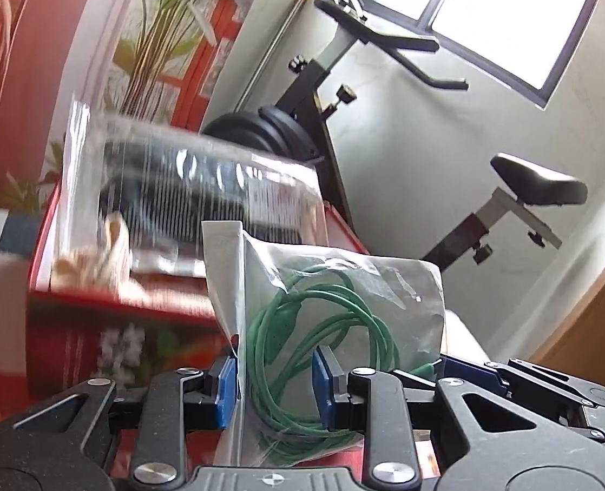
- Please tell me the depth of the spot at [90, 295] as seen from the camera. (in mm)
- 195 millimetres
- Please tell me the depth of the spot at [194, 207] as seen from the camera. (in mm)
- 356 millimetres
- Please tell me the depth of the spot at [467, 312] as seen from the camera. (in mm)
- 1197 millimetres
